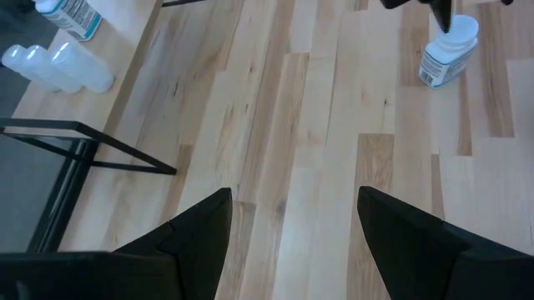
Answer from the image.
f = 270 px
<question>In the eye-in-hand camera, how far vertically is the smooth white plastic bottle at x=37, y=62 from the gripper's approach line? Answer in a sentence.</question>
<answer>It's 47 millimeters up.</answer>
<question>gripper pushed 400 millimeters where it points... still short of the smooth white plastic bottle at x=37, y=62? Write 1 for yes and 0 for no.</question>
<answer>0</answer>
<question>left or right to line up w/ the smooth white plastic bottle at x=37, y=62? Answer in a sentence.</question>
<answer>For the smooth white plastic bottle at x=37, y=62, it's left.</answer>
